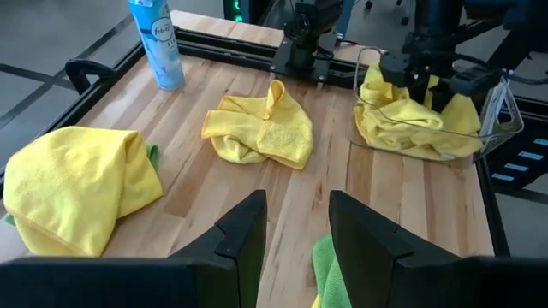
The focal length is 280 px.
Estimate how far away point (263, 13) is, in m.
2.026
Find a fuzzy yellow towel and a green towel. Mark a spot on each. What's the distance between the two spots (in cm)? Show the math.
Fuzzy yellow towel: at (421, 140), depth ≈ 47.3 cm
Green towel: at (331, 289), depth ≈ 32.4 cm
Gap in the image plane ≈ 26.0 cm
Depth gap = 47.3 - 32.4 = 14.9 cm
Total distance = √(gap in the image plane² + depth gap²) = √(26.0² + 14.9²) = 30.0 cm
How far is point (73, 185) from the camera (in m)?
0.356
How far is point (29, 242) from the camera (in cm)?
34.7
